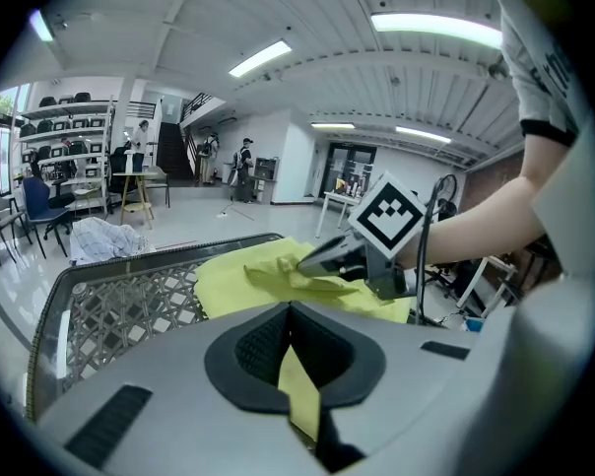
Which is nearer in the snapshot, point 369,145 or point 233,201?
point 233,201

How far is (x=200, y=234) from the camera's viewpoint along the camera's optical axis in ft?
5.448

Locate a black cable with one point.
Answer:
(422, 253)

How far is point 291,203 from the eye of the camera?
15.320 ft

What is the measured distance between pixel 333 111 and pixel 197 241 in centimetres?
421.0

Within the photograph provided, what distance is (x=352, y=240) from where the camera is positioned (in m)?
0.184

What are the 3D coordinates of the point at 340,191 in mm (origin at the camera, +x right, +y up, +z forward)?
(763, 814, 2504)

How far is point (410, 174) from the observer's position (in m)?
3.769

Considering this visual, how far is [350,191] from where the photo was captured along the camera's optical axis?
9.120 ft

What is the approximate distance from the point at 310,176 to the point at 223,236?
422.7 cm

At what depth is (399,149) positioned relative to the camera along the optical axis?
12.158 ft

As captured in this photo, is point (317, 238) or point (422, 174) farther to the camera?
point (422, 174)

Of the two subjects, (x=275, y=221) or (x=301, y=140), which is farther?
(x=301, y=140)

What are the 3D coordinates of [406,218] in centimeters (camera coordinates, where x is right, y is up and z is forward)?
(11.0, 1.9, 13.1)

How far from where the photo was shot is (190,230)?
1.666 meters

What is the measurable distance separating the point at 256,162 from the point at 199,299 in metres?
4.608

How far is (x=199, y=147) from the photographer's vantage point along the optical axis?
3872 millimetres

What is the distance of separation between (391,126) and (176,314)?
4271 millimetres
